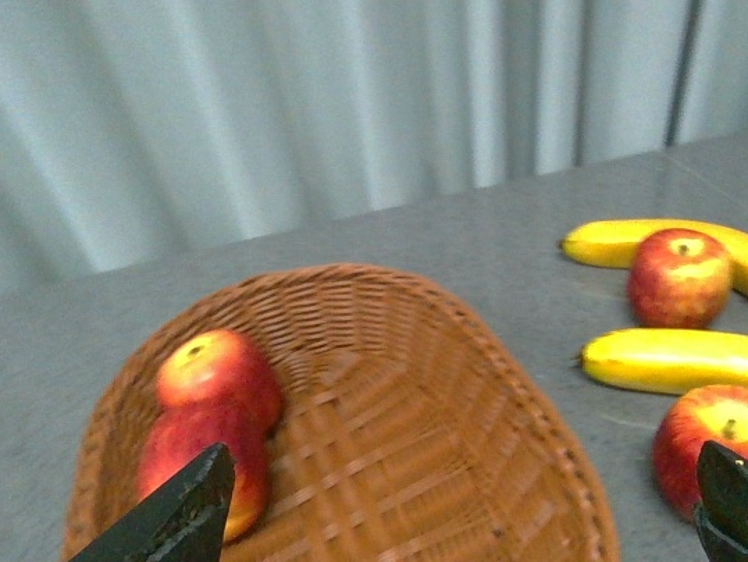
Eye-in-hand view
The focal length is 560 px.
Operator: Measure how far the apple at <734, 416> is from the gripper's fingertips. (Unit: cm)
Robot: Roughly 22.7 centimeters.
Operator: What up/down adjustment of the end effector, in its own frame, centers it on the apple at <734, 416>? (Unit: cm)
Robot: Down by 10.0 centimeters.
